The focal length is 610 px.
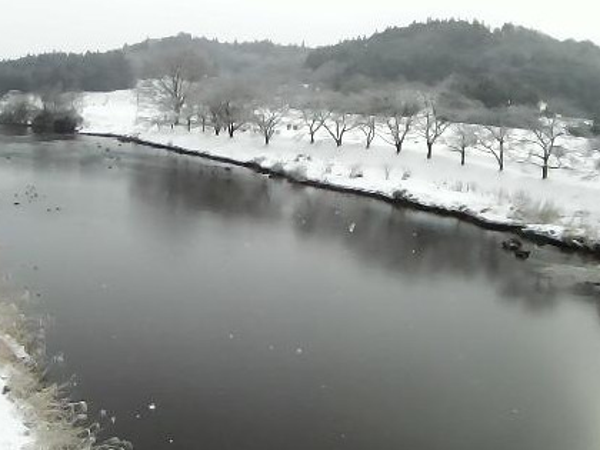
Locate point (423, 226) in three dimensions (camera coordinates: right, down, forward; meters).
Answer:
(6.15, 0.10, 30.99)

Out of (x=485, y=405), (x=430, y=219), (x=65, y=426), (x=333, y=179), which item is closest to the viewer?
(x=65, y=426)

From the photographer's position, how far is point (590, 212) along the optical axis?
105 feet

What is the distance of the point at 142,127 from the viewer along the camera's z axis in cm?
6769

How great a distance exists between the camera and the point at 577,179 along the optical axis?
3548 cm

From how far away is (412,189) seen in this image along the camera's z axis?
124 feet

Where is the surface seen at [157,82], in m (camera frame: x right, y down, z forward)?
(-16.16, -16.16, 69.74)

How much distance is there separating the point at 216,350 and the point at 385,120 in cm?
3668

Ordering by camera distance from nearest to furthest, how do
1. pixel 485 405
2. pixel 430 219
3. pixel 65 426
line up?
pixel 65 426, pixel 485 405, pixel 430 219

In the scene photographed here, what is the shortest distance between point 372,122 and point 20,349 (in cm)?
3740

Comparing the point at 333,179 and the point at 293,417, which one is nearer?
the point at 293,417

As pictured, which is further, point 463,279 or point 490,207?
point 490,207

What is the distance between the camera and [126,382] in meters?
12.2

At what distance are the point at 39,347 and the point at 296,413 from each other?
237 inches

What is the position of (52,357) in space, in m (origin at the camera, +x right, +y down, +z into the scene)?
(-5.48, 2.93, 13.03)

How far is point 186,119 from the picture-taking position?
212 feet

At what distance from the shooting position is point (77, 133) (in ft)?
232

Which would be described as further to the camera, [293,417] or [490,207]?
[490,207]

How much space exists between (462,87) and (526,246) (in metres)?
36.1

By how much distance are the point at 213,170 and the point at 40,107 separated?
147ft

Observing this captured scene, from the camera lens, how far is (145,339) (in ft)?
47.3

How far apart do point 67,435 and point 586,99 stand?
6549 cm

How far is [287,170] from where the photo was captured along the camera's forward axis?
145 ft
